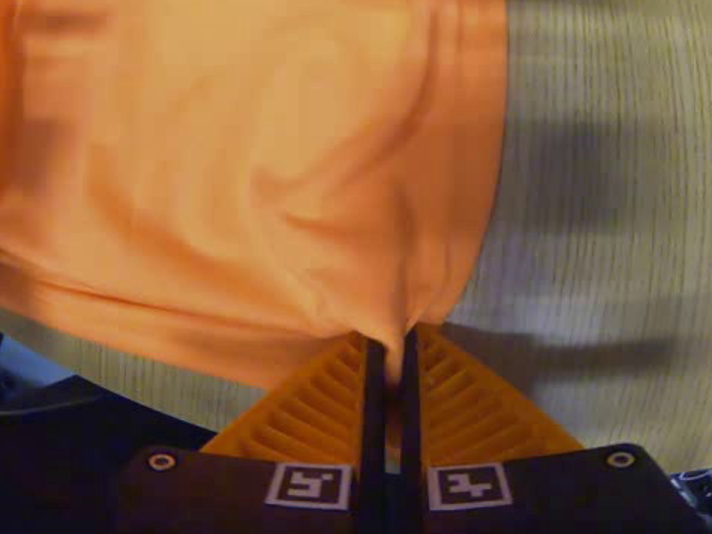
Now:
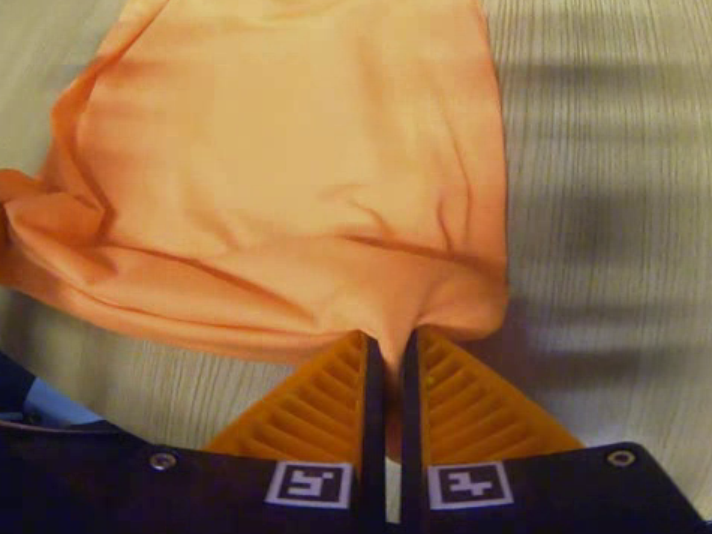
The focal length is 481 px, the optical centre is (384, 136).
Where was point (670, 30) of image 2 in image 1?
out of view
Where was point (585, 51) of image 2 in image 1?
out of view
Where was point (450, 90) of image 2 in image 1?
out of view
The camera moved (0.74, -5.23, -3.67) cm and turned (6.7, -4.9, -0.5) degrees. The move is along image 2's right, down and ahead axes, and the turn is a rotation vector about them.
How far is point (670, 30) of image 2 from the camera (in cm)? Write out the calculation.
Same point in image 1: out of view, so can't triangulate
Estimated depth ≈ 21.6 cm
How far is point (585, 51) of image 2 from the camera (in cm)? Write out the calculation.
Same point in image 1: out of view, so can't triangulate
Estimated depth ≈ 22.2 cm
